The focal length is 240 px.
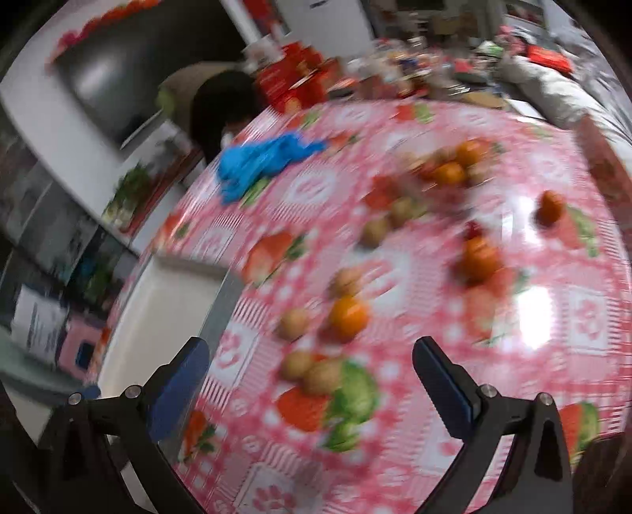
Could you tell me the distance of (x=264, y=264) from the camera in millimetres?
297

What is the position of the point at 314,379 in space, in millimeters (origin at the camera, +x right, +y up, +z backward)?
(4, -88, -181)

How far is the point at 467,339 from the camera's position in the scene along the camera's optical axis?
0.170m

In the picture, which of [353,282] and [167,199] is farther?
[167,199]

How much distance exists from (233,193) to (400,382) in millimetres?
383

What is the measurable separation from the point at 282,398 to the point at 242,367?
0.057 meters

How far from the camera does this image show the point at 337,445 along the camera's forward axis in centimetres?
16.2

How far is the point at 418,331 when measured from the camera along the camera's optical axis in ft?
0.627

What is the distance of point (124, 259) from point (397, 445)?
171.3 centimetres

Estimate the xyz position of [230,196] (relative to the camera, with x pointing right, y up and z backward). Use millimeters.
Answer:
(-139, 130, -400)

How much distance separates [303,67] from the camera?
187.3 centimetres

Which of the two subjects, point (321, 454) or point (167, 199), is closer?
point (321, 454)

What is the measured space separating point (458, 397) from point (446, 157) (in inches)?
11.18

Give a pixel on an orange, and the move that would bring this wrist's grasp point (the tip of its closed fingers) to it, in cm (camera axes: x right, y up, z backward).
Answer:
(348, 316), offset (3.1, -0.1, -6.3)

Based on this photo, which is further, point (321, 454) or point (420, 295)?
point (420, 295)

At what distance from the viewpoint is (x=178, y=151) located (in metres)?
1.564

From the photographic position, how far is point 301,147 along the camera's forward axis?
41.4cm

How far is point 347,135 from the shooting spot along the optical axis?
399 millimetres
